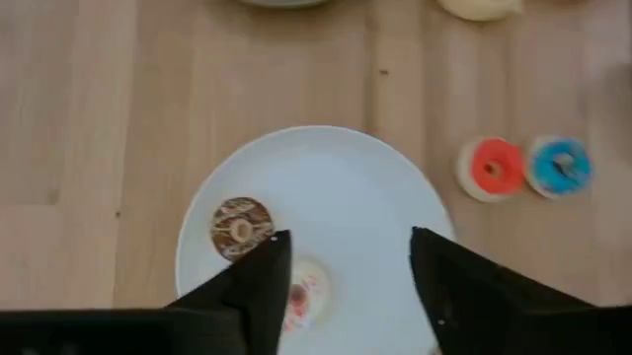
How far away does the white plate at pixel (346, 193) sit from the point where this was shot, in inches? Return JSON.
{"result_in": 9.5}
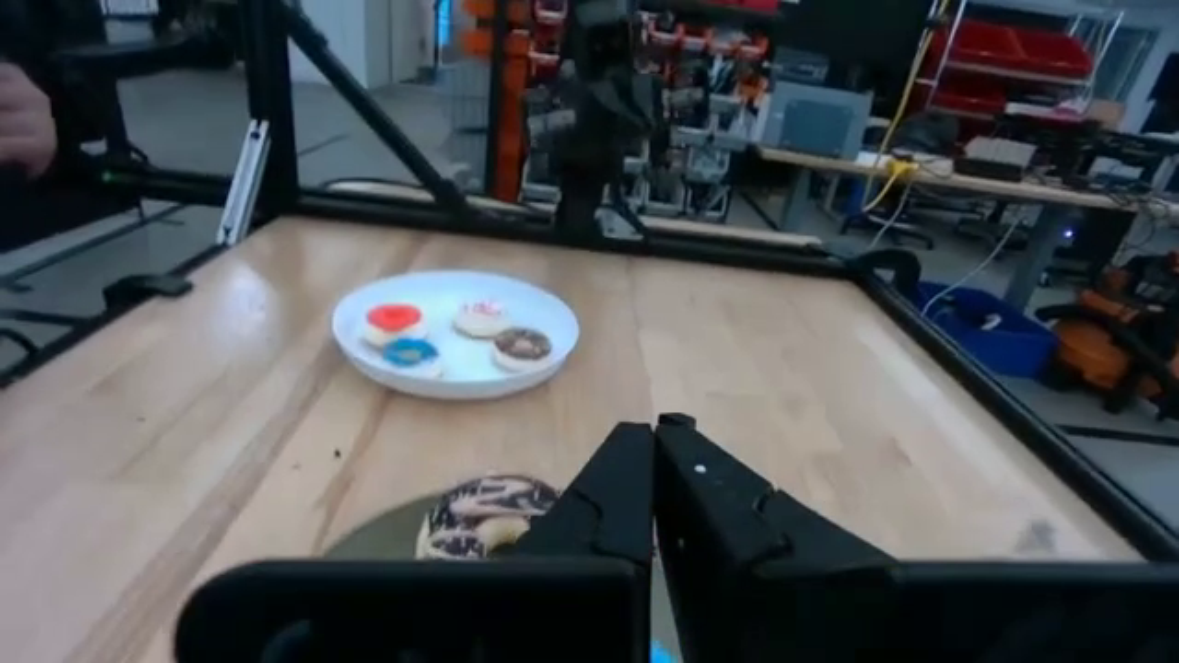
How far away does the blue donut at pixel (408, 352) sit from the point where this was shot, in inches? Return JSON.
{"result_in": 17.2}
